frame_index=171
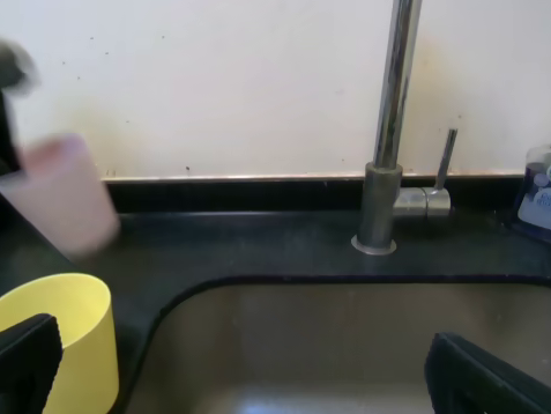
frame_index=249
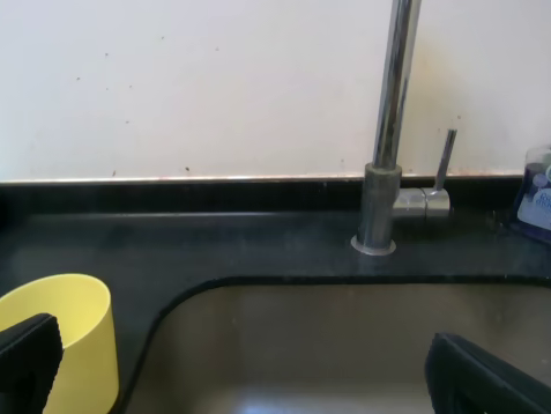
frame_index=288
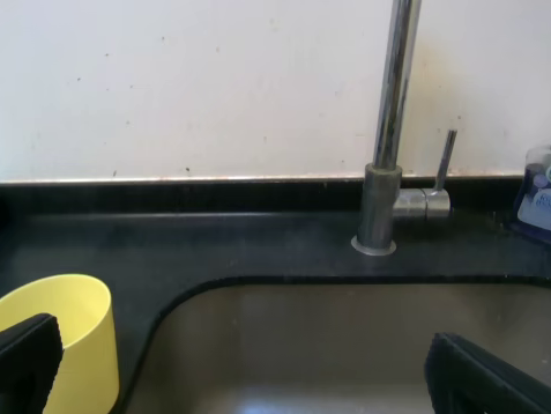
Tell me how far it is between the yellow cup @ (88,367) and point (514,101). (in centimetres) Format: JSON {"estimate_cm": 53.0}
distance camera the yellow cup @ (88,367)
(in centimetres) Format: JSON {"estimate_cm": 21.2}
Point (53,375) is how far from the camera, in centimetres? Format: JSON {"estimate_cm": 8.9}
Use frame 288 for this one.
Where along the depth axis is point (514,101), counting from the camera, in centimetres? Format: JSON {"estimate_cm": 48.2}
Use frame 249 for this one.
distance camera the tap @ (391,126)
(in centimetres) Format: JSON {"estimate_cm": 38.7}
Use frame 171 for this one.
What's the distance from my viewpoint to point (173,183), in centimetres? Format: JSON {"estimate_cm": 48.5}
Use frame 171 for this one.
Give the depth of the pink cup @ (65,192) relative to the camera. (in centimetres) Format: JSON {"estimate_cm": 27.8}
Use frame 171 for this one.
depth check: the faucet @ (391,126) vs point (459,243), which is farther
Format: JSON {"estimate": "point (459,243)"}
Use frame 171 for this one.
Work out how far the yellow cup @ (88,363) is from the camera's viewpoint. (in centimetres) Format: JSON {"estimate_cm": 21.2}
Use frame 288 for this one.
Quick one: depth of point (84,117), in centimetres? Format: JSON {"estimate_cm": 45.7}
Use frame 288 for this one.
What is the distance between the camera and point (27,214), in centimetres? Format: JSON {"estimate_cm": 49.2}
